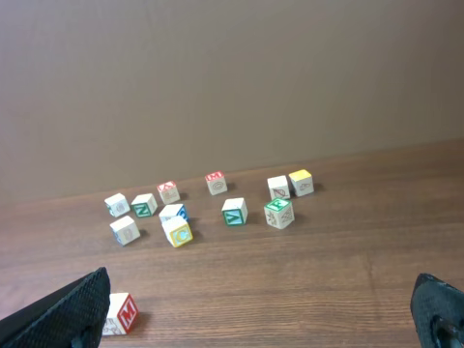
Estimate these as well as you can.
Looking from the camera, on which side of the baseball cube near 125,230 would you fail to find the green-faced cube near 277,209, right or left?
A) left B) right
A
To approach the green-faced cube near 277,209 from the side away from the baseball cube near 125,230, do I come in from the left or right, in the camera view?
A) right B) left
A
